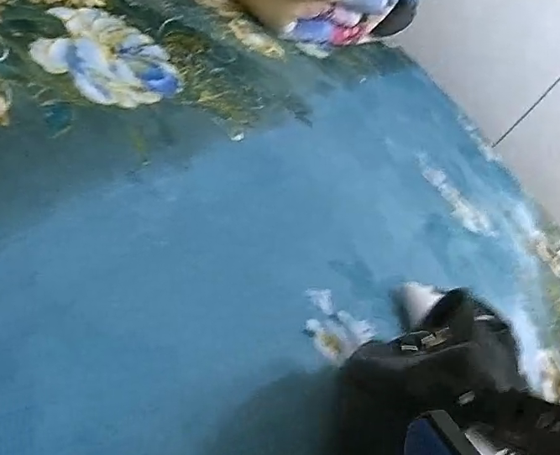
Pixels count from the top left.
1. How far apart, point to point, are the spot at pixel [190, 277] and the spot at pixel [332, 320]? (Unit: centimetres)
Approx. 15.4 centimeters
2. Compared with the spot at pixel [332, 320], is the spot at pixel [404, 232] closer to the camera? (Y/N)
N
3. Report the depth value at the spot at pixel [205, 69]. (Unit: centimetres)
Approx. 68.3 centimeters
4. Between the spot at pixel [324, 293] and the spot at pixel [322, 232], what's the distance? (Unit: centimetres)
Approx. 9.4 centimeters
5. Under 90 centimeters from the camera, the spot at pixel [322, 232]? (Y/N)
Y
